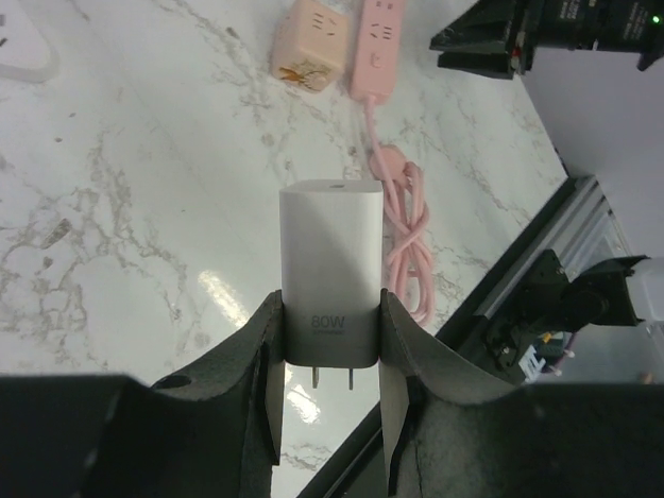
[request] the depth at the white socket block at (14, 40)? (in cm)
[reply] roughly 28cm
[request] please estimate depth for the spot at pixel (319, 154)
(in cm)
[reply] roughly 43cm
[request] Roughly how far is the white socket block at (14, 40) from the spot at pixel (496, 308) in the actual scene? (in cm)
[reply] roughly 54cm
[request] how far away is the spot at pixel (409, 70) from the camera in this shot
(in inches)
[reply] roughly 20in
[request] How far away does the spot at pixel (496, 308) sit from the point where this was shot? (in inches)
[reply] roughly 21in
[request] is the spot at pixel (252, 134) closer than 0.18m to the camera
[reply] no
